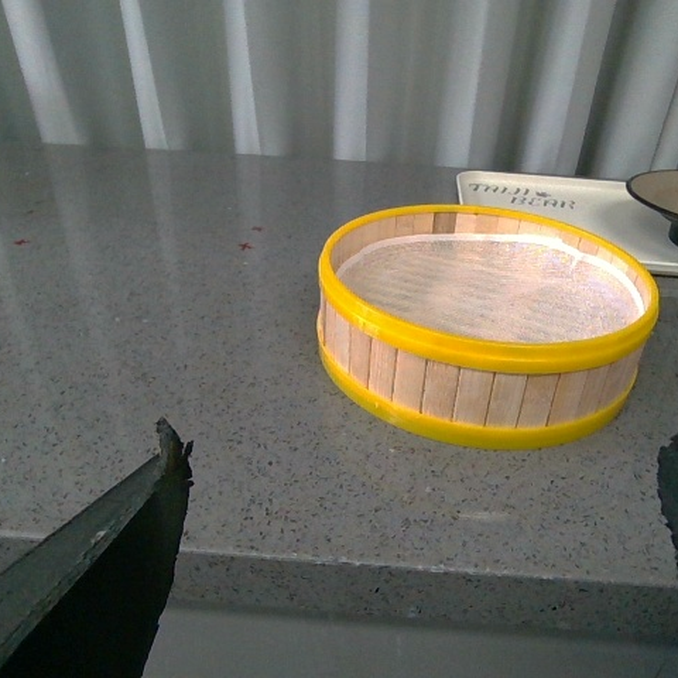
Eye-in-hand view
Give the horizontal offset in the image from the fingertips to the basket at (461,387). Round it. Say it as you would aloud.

right by four centimetres

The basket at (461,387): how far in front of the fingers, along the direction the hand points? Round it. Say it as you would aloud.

seventeen centimetres

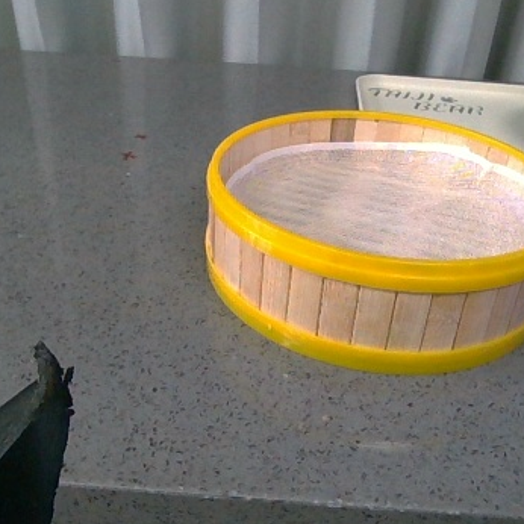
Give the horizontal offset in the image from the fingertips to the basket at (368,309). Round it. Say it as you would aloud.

right by four centimetres

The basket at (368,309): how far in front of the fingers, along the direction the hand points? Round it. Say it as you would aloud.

seventeen centimetres

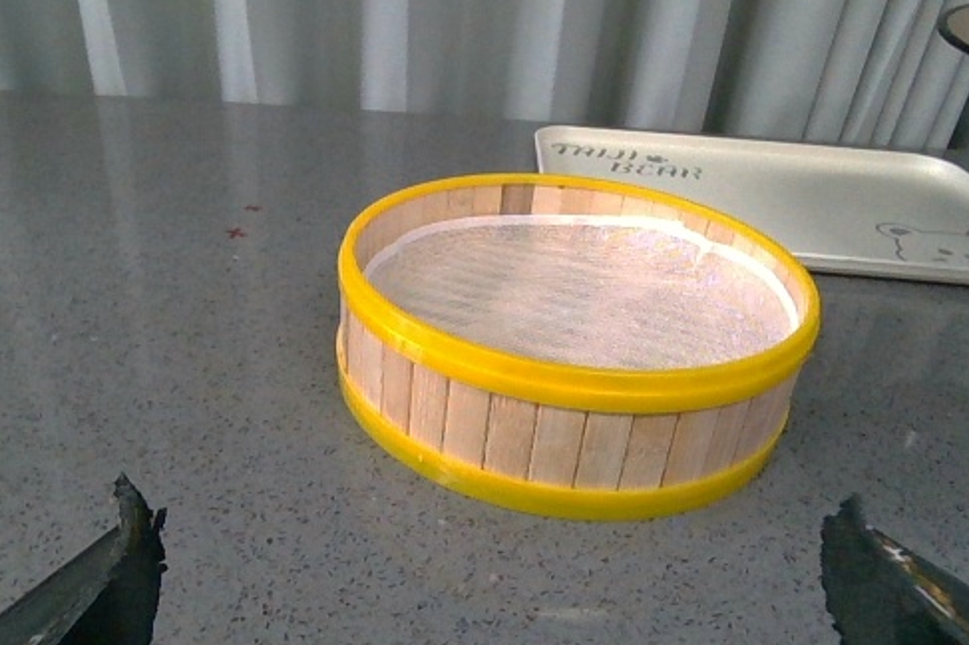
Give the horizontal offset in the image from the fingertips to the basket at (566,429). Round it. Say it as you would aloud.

right by five centimetres

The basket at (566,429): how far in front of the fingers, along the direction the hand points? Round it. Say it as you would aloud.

sixteen centimetres

